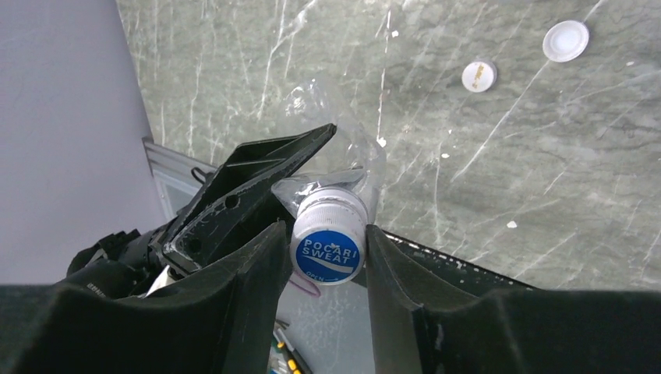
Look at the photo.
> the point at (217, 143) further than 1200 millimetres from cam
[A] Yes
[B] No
B
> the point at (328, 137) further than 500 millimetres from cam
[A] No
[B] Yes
A
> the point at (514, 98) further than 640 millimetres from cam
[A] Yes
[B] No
B
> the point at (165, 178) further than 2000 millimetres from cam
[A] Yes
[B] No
B
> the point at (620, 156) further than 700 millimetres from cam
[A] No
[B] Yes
A
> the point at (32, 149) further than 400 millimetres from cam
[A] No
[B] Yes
B
